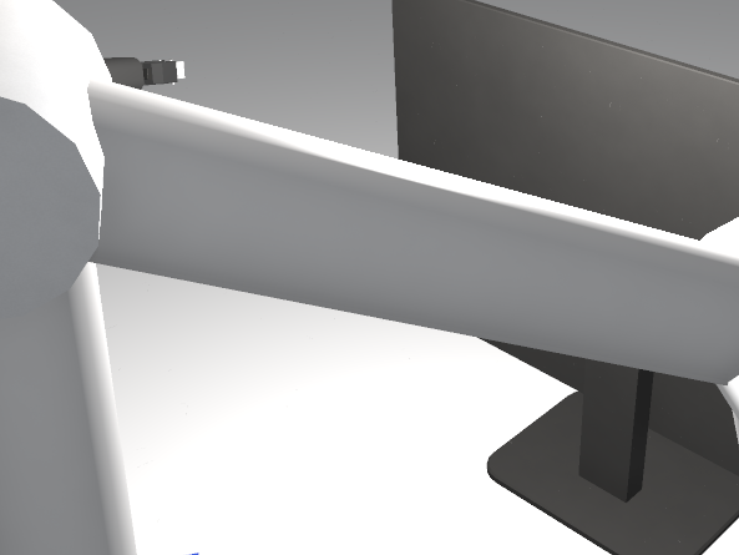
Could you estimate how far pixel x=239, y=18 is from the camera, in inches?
Roughly 86.4 inches.
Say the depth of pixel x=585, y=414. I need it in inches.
It's about 42.1 inches away.
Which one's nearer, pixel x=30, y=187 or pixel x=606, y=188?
Pixel x=30, y=187 sits closer.
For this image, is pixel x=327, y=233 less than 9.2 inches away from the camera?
No.
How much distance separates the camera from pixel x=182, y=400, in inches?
About 49.4 inches.
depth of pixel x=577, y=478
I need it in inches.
That's 43.7 inches.
